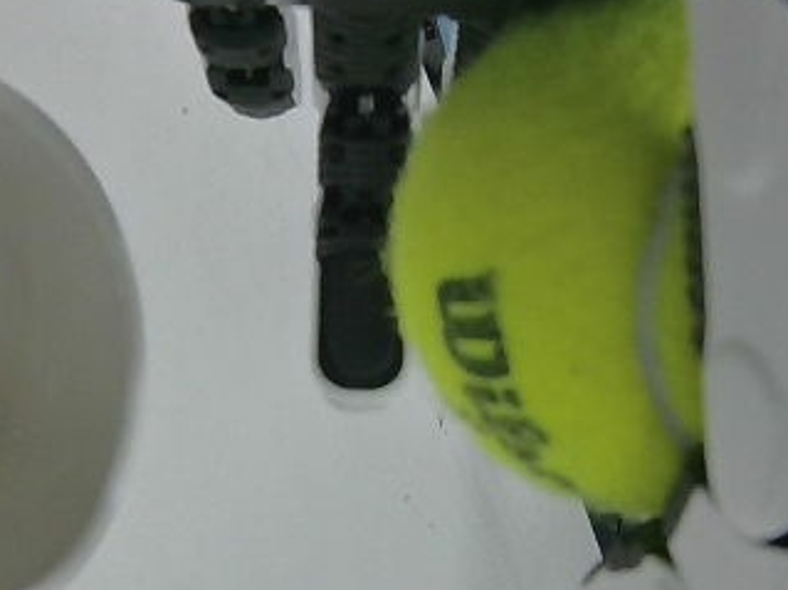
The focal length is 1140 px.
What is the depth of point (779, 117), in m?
0.077
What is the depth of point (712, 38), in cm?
7.9
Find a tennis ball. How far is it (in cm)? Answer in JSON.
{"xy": [542, 240], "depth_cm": 9.8}
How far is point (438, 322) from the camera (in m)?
0.108
